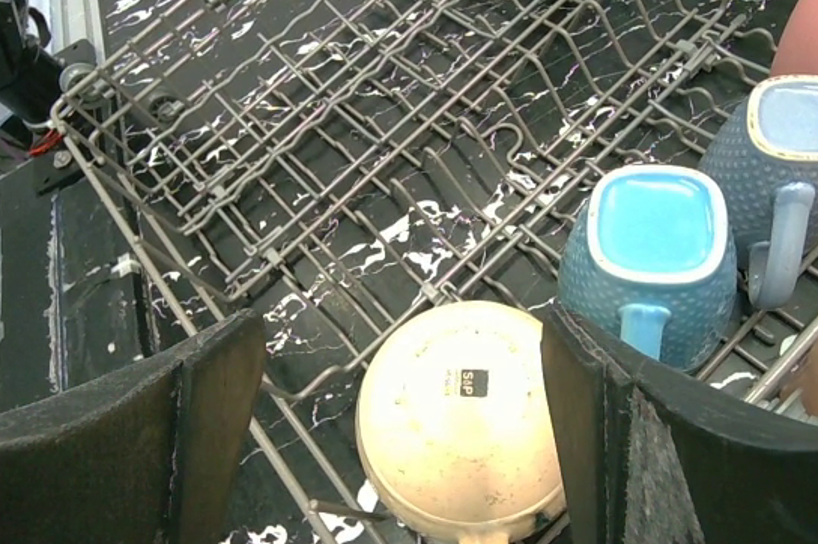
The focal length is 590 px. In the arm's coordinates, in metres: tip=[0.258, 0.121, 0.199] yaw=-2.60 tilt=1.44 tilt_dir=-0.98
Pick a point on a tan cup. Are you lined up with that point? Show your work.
Tan cup: pixel (456, 442)
Going straight down, the gripper lands at: (472, 409)
Error right in the picture ~ -0.007 m
Error up in the picture ~ -0.011 m
Picture right, in the arm's axes = (cos(yaw), sin(yaw)) = (cos(-2.60), sin(-2.60)) = (-0.857, -0.516)
Picture up, in the arm's axes = (-sin(yaw), cos(yaw)) = (0.516, -0.857)
Move = error right * picture right + error up * picture up = -0.007 * (-0.857, -0.516) + (-0.011) * (0.516, -0.857) = (0.000, 0.013) m
Target = tip + move = (0.258, 0.121) + (0.000, 0.013) = (0.258, 0.134) m
Distance to move = sqrt(0.000**2 + 0.013**2) = 0.013 m
Lined up (within 0.02 m)? 0.013 < 0.02, so yes
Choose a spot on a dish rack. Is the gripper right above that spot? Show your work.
Dish rack: pixel (363, 128)
Going straight down, the gripper lands at: (472, 409)
Error right in the picture ~ -0.090 m
Error up in the picture ~ 0.240 m
Picture right, in the arm's axes = (cos(yaw), sin(yaw)) = (cos(-2.60), sin(-2.60)) = (-0.857, -0.516)
Picture up, in the arm's axes = (-sin(yaw), cos(yaw)) = (0.516, -0.857)
Move = error right * picture right + error up * picture up = -0.090 * (-0.857, -0.516) + 0.240 * (0.516, -0.857) = (0.201, -0.159) m
Target = tip + move = (0.258, 0.121) + (0.201, -0.159) = (0.459, -0.038) m
Distance to move = sqrt(0.201**2 + (-0.159)**2) = 0.256 m
Lined up (within 0.02 m)? 0.256 >= 0.02, so no
